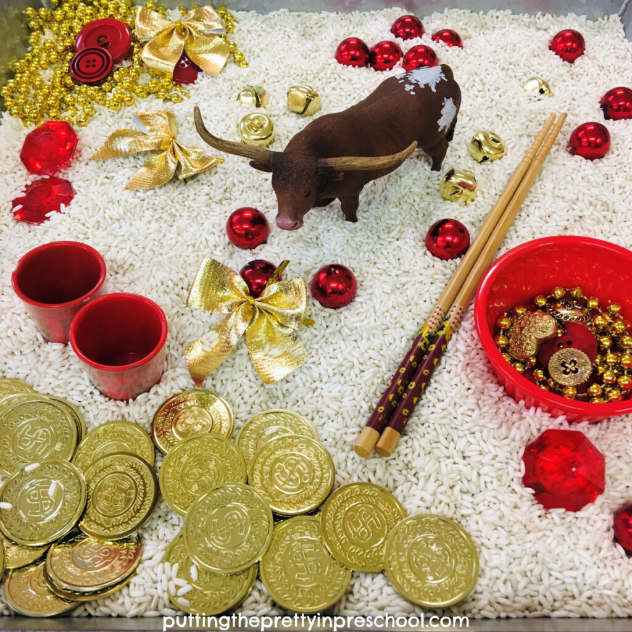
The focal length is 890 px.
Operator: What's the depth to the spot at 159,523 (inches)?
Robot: Approx. 16.5 inches
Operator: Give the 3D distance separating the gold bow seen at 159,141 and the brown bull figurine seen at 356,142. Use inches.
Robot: Approx. 5.1 inches
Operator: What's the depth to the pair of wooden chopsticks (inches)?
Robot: Approx. 18.6 inches
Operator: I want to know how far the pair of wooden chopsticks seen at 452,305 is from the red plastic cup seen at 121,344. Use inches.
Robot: Approx. 7.0 inches
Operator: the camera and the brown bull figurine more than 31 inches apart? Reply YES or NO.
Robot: NO
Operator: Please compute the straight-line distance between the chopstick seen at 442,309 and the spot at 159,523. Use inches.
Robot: Approx. 7.1 inches
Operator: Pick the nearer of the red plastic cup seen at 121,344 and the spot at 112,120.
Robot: The red plastic cup seen at 121,344
